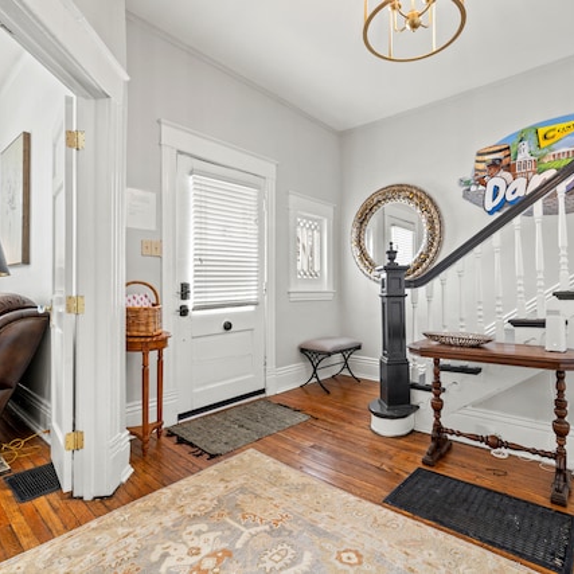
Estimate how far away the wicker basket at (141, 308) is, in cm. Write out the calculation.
Edges: (143, 281), (144, 337)
Physical size ~ 35.1 cm
Size in pixels = sqrt((144 - 143)**2 + (337 - 281)**2) = 56 px
Focal length ~ 360 px
Depth = focal length * physical size / size in pixels = 360 * 35.1 / 56 = 225.6 cm
